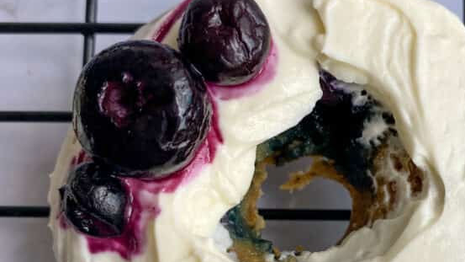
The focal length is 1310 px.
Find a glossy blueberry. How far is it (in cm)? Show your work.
Position in the image: (142, 109)
Edge pixels: (91, 61), (192, 156)
Apparent span = sqrt((192 - 91)^2 + (156 - 61)^2) = 139 px
Real span ≈ 2.0 cm
Depth = focal length * real span / apparent span = 1310 * 2.0 / 139 = 18.8 cm
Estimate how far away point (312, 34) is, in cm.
21.0
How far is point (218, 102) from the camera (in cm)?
20.4
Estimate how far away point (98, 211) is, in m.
0.201
